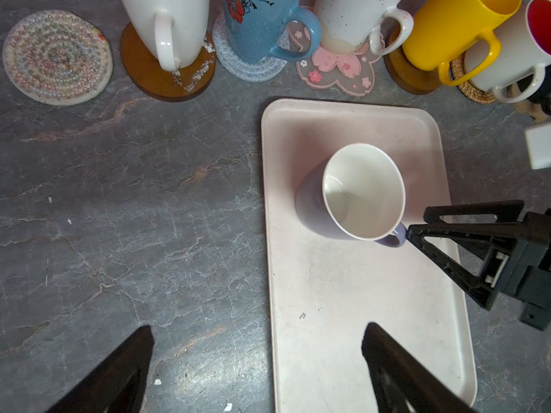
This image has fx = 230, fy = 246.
Question: Estimate the camera's range to the point at 224,63. (in mm) Number only.
Answer: 290

Question: Let me check the distance from the point at 224,63 to the point at 509,58. (in mm) Number only.
Answer: 394

Question: How far is the point at 345,387 from where the picture was taken in mm? Number only.
Answer: 285

Question: what depth is the point at 43,28 at
(in mm) Number only.
Answer: 237

